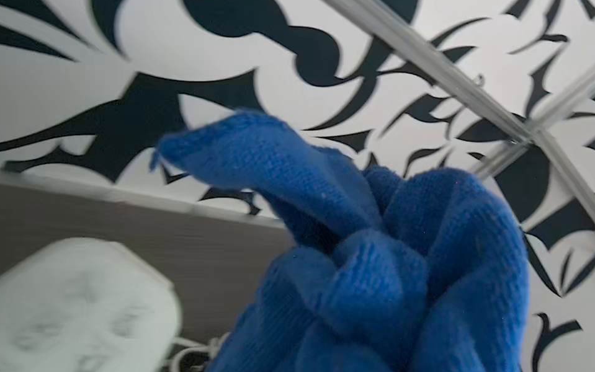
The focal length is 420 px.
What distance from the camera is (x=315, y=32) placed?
1.793ft

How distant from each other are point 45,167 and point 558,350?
2.949 feet

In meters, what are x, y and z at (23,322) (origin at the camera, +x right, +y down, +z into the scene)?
(-0.134, 0.064, 0.255)

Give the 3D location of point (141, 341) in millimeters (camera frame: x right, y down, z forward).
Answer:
(-90, 89, 291)

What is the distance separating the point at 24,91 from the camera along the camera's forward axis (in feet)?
1.700

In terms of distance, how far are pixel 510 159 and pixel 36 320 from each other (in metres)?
0.889

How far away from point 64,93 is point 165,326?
33.4 cm

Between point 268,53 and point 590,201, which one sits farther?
point 590,201

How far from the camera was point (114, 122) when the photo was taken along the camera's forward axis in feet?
1.917

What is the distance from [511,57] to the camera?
663 millimetres

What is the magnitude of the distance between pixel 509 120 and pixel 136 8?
659 millimetres

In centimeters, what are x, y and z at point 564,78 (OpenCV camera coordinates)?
(55.2, -21.0, 75.5)

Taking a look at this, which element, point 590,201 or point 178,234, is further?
point 590,201

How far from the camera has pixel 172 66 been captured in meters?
0.541

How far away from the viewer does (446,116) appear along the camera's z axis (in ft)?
2.499

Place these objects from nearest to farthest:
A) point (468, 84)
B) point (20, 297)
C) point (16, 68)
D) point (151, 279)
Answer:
point (20, 297)
point (151, 279)
point (16, 68)
point (468, 84)

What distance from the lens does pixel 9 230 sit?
540 millimetres

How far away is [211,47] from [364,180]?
46.3cm

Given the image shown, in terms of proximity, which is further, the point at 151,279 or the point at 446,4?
the point at 446,4

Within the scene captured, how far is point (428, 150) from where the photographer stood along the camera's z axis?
0.838m

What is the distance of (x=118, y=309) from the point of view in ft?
0.951

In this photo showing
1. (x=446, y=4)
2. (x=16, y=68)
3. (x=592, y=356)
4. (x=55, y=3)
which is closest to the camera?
(x=55, y=3)

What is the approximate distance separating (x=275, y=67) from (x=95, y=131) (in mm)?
232
